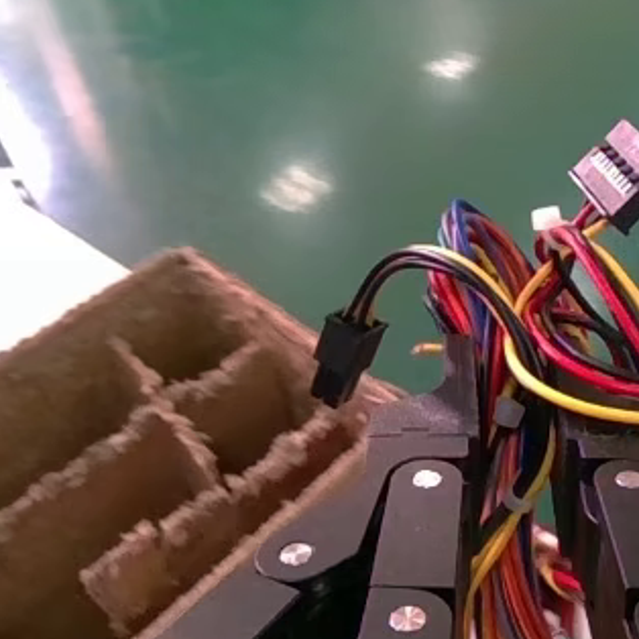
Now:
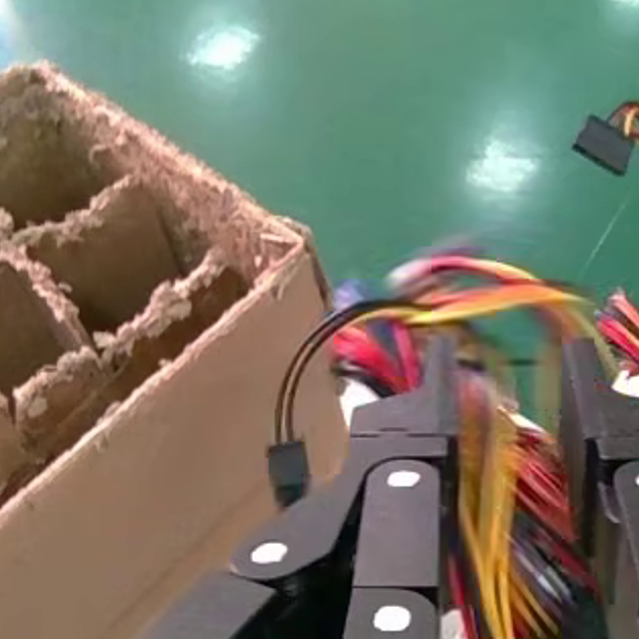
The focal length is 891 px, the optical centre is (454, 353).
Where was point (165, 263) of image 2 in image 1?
[278, 413]
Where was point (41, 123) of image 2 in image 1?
[184, 296]
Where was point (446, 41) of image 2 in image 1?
[513, 194]
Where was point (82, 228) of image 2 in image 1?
[217, 386]
